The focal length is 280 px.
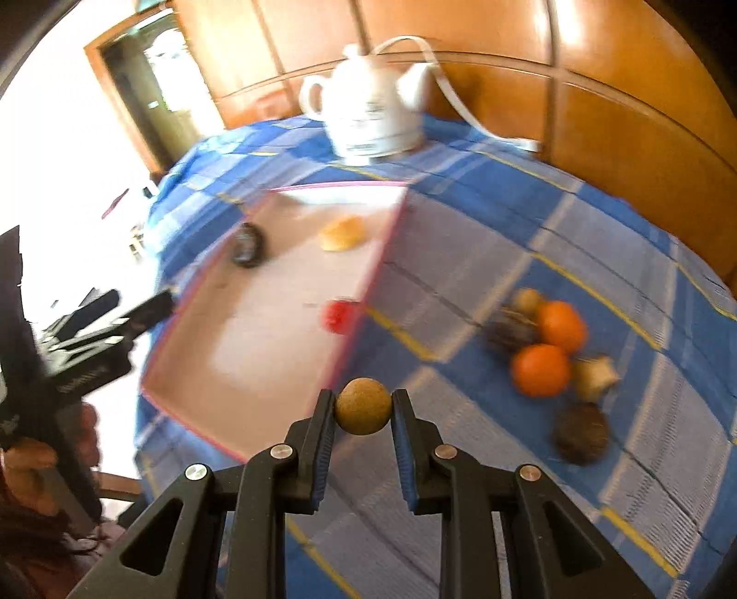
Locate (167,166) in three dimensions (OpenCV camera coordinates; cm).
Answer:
(-281.9, -225.1, 289.6)

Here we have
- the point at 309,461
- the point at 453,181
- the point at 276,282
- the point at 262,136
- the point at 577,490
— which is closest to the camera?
the point at 309,461

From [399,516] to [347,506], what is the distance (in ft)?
0.111

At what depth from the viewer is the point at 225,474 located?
0.069 metres

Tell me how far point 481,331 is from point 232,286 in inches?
10.09

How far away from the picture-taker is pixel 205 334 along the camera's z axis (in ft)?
0.855

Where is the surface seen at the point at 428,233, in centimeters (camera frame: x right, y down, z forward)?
(6.7, -9.0, 27.2)

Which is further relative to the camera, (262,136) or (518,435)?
(262,136)

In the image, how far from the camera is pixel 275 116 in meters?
0.806

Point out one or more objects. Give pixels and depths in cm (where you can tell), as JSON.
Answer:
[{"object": "small round tan fruit", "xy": [363, 406], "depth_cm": 10.8}, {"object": "pink-rimmed tray", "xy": [365, 284]}, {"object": "blue plaid tablecloth", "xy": [576, 240], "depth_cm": 23.4}, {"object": "white kettle", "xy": [369, 115], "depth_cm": 31.7}]

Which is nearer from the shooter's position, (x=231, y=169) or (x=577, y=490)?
(x=577, y=490)

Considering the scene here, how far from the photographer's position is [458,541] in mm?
46

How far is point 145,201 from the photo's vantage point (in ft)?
5.076

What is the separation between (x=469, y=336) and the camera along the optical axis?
0.678ft

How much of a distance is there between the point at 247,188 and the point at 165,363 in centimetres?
33.6

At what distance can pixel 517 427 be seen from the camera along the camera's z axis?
0.162m

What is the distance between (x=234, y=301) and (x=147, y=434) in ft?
0.628

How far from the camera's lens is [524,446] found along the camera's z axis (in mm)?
154
